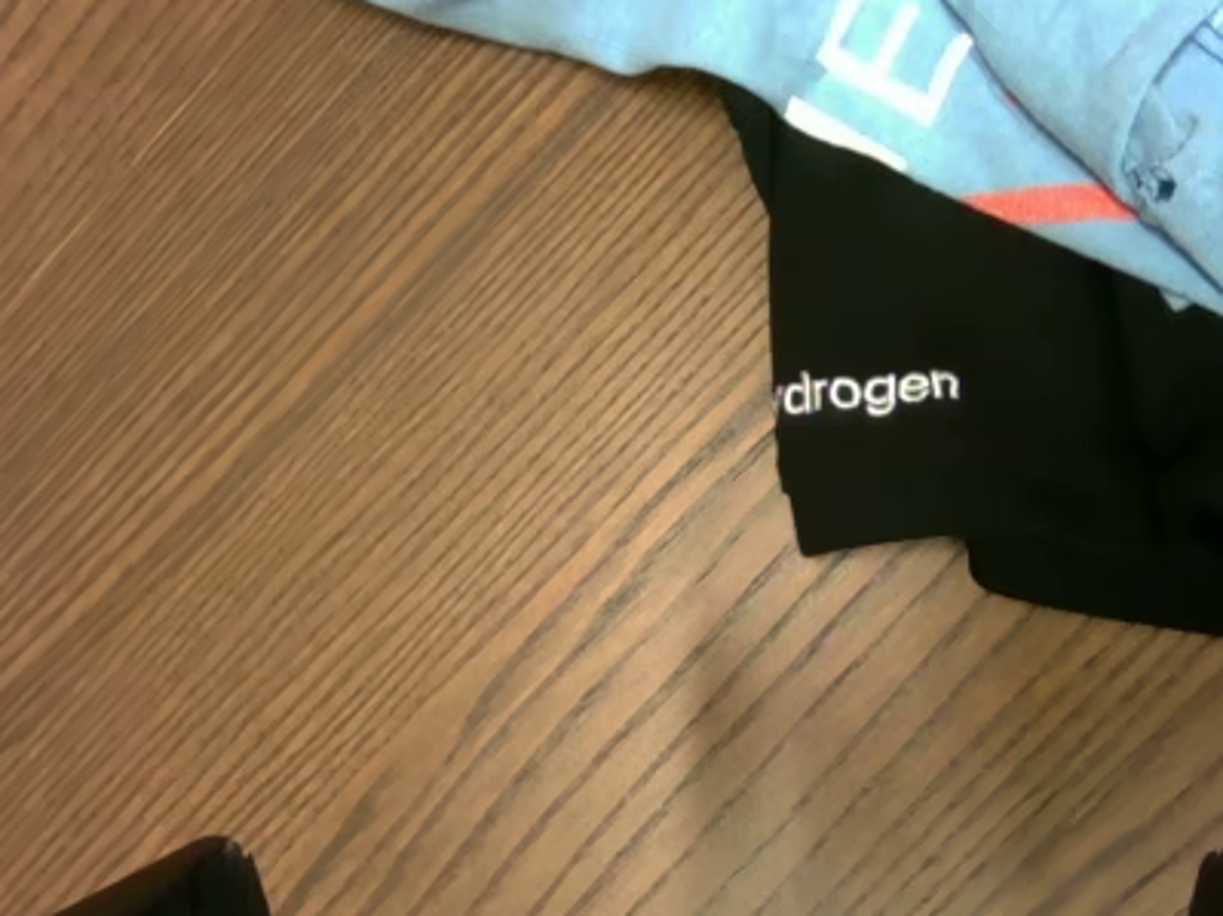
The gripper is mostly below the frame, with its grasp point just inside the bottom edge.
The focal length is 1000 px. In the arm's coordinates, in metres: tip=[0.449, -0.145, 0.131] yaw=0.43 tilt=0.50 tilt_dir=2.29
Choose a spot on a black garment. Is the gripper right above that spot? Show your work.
Black garment: pixel (1062, 424)
Going straight down, the gripper lands at: (817, 710)
Offset right in the picture ≈ 0.054 m
Offset up in the picture ≈ 0.064 m
Picture right, in the arm's axes = (cos(yaw), sin(yaw)) = (cos(0.43), sin(0.43)) = (0.909, 0.417)
Picture up, in the arm's axes = (-sin(yaw), cos(yaw)) = (-0.417, 0.909)
Move = offset right × picture right + offset up × picture up = 0.054 × (0.909, 0.417) + 0.064 × (-0.417, 0.909) = (0.022, 0.081) m
Target = tip + move = (0.449, -0.145) + (0.022, 0.081) = (0.471, -0.064) m
Distance to move = √(0.022² + 0.081²) = 0.084 m
Lined up (within 0.02 m)? 0.084 ≥ 0.02, so no
